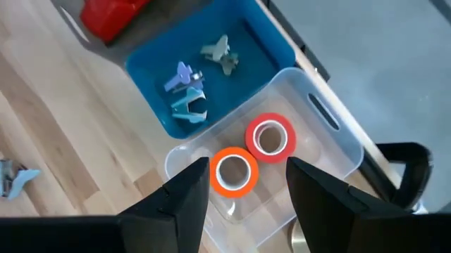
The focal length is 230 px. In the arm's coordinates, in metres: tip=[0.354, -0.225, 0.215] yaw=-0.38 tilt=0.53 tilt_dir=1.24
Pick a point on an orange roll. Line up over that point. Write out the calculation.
Orange roll: at (232, 172)
Where the gripper would land: (242, 165)
Offset right in the image ≈ -0.012 m
Offset up in the image ≈ -0.010 m
Image right, in the arm's axes = (cos(yaw), sin(yaw)) = (cos(-0.38), sin(-0.38)) = (0.929, -0.371)
Image up, in the arm's axes = (-sin(yaw), cos(yaw)) = (0.371, 0.929)
Move = offset right × image right + offset up × image up = -0.012 × (0.929, -0.371) + (-0.010) × (0.371, 0.929) = (-0.015, -0.005) m
Goal = tip + move = (0.354, -0.225) + (-0.015, -0.005) = (0.339, -0.230) m
Length of the move = √((-0.015)² + (-0.005)²) = 0.016 m
Lined up before moving (within 0.02 m)? 0.016 < 0.02, so yes
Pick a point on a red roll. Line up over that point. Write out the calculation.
Red roll: at (269, 138)
Where the gripper would land: (242, 165)
Offset right in the image ≈ 0.036 m
Offset up in the image ≈ 0.035 m
Image right, in the arm's axes = (cos(yaw), sin(yaw)) = (cos(-0.38), sin(-0.38)) = (0.929, -0.371)
Image up, in the arm's axes = (-sin(yaw), cos(yaw)) = (0.371, 0.929)
Move = offset right × image right + offset up × image up = 0.036 × (0.929, -0.371) + 0.035 × (0.371, 0.929) = (0.046, 0.019) m
Goal = tip + move = (0.354, -0.225) + (0.046, 0.019) = (0.400, -0.206) m
Length of the move = √(0.046² + 0.019²) = 0.050 m
Lined up before moving (within 0.02 m)? 0.050 ≥ 0.02, so no
